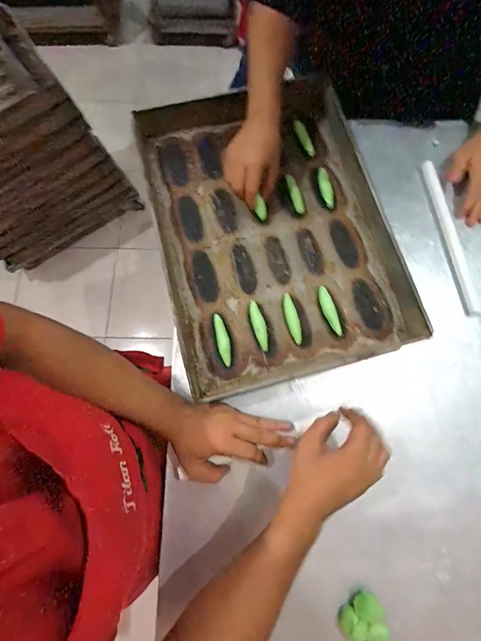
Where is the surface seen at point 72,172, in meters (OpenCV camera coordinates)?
(-0.532, -0.473, 1.076)

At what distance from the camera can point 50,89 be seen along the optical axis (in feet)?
2.829

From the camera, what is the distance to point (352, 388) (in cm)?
53.0

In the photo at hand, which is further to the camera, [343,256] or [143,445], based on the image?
[343,256]

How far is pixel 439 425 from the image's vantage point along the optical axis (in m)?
0.508

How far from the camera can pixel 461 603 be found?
45.5cm

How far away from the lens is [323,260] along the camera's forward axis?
1.877 ft

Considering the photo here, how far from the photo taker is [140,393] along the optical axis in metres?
0.449

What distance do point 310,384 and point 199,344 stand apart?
18.7 cm

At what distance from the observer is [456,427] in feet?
1.655

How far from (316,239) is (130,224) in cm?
105.0

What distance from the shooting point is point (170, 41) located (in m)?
1.430

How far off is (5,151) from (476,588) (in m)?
1.324

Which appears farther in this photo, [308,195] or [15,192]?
[15,192]

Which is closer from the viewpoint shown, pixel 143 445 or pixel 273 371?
pixel 143 445

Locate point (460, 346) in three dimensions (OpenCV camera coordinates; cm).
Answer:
(35.3, 4.1, 52.7)

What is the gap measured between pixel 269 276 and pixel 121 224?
104.1 centimetres

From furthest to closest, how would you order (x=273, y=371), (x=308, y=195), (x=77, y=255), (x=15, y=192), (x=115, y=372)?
(x=77, y=255)
(x=15, y=192)
(x=308, y=195)
(x=273, y=371)
(x=115, y=372)

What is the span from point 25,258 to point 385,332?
4.284 ft

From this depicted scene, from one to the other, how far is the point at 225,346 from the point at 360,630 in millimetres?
403

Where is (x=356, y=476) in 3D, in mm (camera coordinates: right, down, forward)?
(131, 174, 381)

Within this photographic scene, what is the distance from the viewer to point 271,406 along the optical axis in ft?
1.717

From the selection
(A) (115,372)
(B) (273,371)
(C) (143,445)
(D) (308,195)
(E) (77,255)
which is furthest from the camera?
(E) (77,255)
